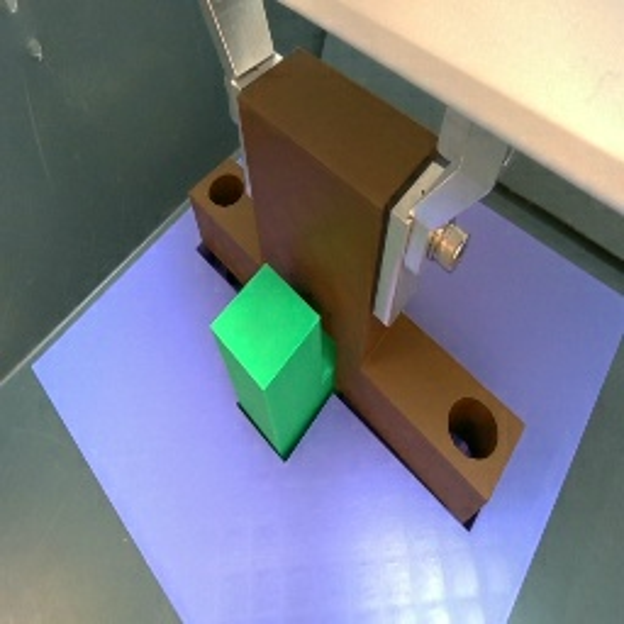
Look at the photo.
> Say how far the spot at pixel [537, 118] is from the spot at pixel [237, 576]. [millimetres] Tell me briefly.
Somewhere around 158 mm.
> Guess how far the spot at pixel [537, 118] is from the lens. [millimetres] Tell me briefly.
Depth: 63 mm.
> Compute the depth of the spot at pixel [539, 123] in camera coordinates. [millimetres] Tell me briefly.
Estimated at 63 mm.
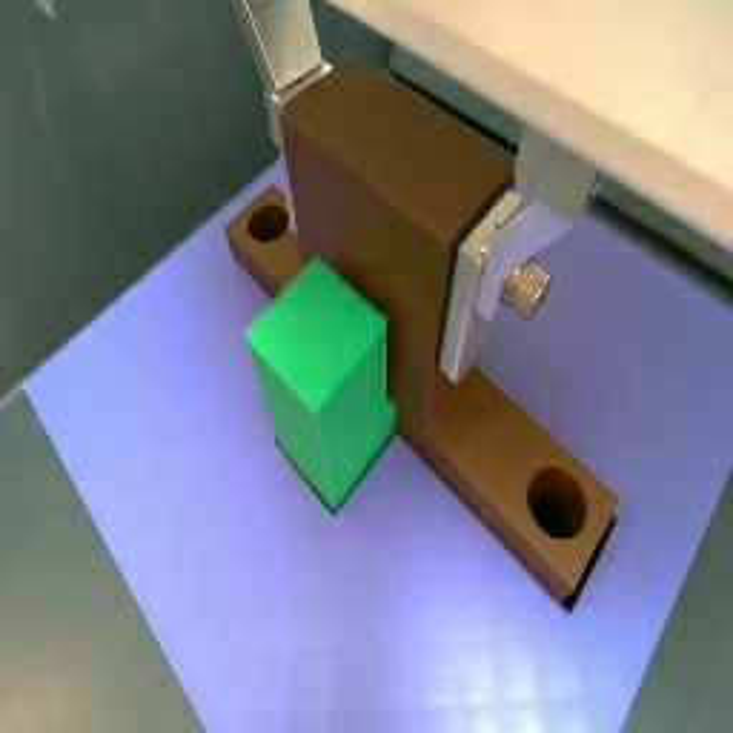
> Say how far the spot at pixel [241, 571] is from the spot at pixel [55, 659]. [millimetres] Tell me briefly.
Somewhere around 109 mm.
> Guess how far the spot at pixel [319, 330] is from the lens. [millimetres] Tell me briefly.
Depth: 131 mm.
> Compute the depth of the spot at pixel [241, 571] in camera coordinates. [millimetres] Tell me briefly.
Estimated at 156 mm.
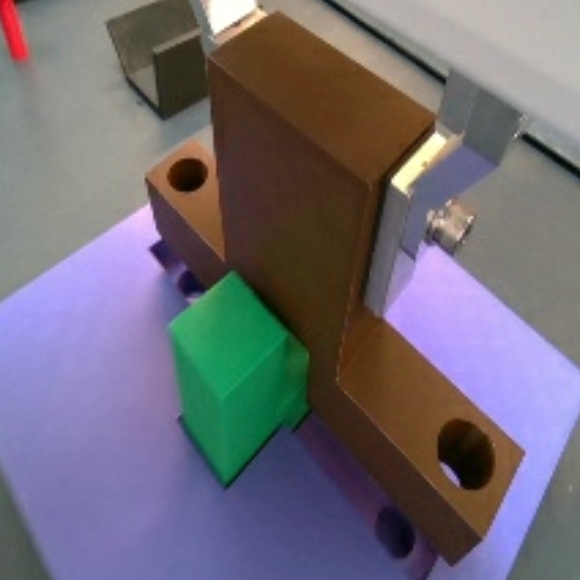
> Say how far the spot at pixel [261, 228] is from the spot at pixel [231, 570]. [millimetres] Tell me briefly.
Somewhere around 98 mm.
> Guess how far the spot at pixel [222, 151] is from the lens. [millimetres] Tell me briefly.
Depth: 151 mm.
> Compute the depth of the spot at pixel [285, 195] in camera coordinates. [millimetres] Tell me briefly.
Estimated at 135 mm.
